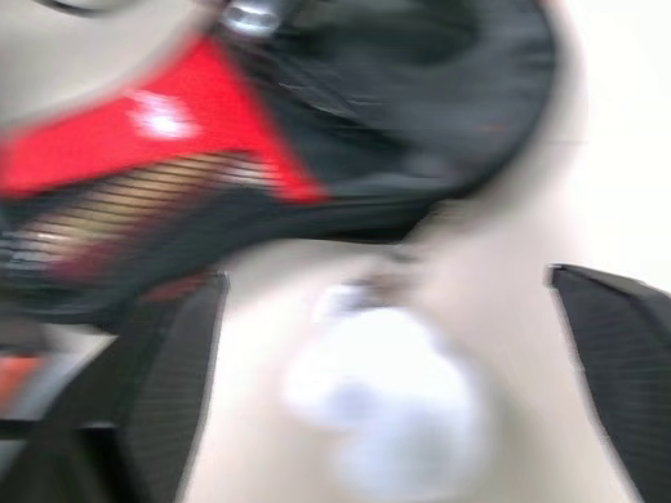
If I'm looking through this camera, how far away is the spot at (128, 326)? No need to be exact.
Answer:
It's roughly 3 inches from the lens.
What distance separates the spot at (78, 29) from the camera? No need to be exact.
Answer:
Looks like 12 inches.
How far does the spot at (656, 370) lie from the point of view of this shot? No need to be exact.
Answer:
Its depth is about 3 inches.
